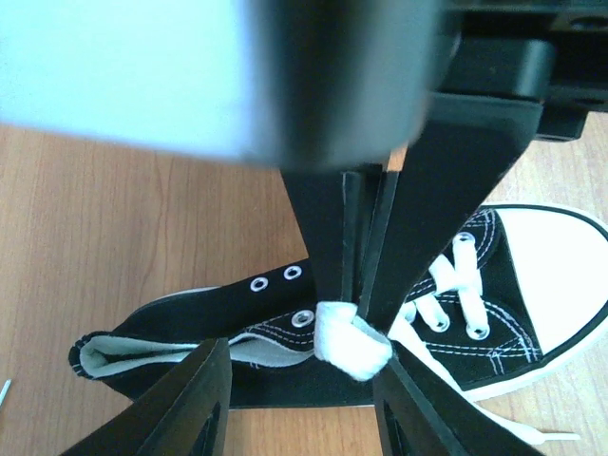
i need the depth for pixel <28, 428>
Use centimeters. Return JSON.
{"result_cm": 21.5}
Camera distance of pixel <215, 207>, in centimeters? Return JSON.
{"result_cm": 24.1}
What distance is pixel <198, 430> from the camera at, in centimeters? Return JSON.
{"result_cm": 7.6}
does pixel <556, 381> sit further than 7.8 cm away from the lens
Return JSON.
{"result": true}
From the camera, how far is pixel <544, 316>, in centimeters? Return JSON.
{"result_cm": 16.0}
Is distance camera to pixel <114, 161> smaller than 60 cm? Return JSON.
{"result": true}
